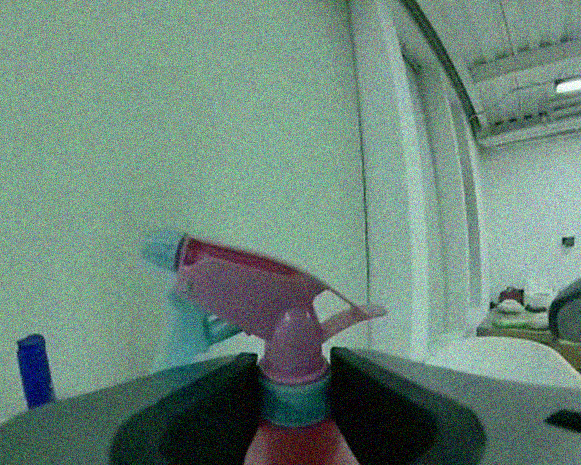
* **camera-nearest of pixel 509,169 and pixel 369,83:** Pixel 369,83.
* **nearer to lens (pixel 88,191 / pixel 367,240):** Pixel 88,191.
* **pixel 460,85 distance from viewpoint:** 2240 mm.
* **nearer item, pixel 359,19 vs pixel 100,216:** Pixel 100,216.
